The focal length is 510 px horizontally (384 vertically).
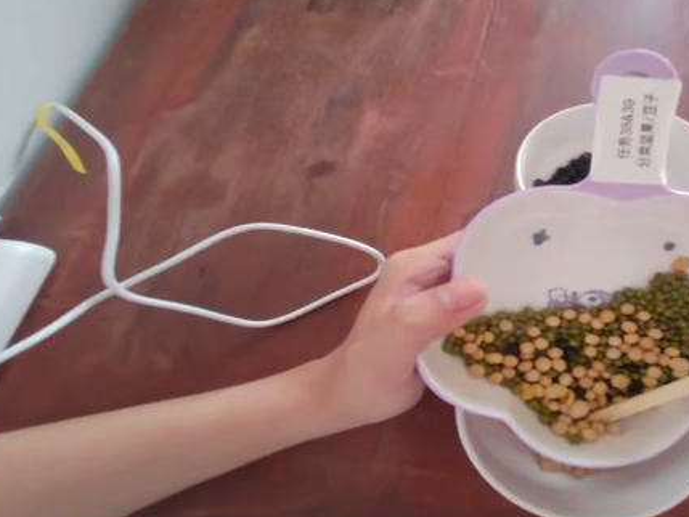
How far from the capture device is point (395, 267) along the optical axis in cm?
22.8

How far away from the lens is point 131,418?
0.262 metres

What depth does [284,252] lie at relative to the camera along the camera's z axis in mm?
329

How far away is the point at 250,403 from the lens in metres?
0.253

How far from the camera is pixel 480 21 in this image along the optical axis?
1.179 ft

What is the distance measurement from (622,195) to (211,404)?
8.34 inches

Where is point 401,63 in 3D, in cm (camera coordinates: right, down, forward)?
(4.1, -18.7, 35.8)

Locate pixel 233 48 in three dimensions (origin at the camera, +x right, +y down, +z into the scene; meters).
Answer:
(-0.075, -0.201, 0.388)

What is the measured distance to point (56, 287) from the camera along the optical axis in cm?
35.6

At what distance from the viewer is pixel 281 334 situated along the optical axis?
0.313 m

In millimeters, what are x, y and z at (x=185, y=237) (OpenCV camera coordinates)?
(-90, -19, 348)

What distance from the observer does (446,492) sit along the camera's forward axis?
0.272m

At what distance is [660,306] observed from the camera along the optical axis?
0.648 feet
